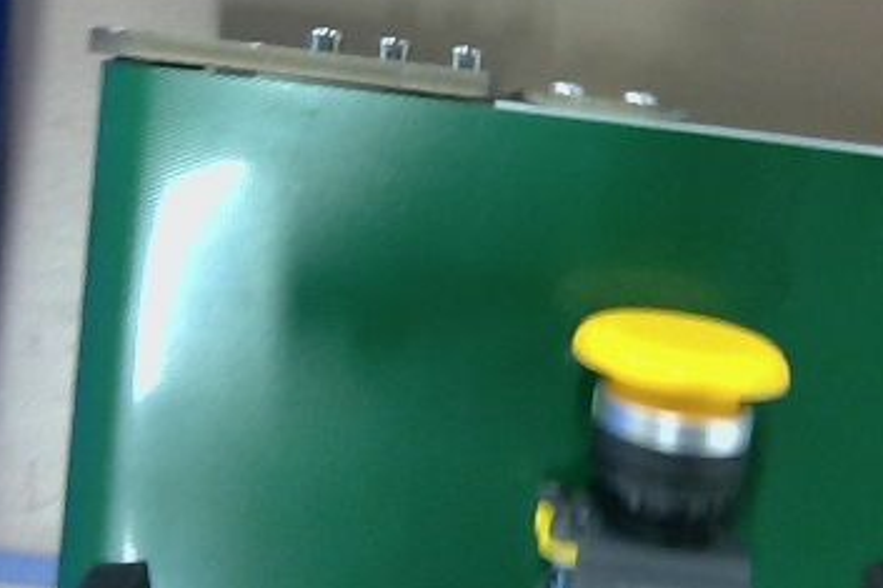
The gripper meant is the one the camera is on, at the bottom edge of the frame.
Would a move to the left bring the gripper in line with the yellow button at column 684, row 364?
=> no
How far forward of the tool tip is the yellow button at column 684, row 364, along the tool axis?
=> Roughly 3.0 inches.
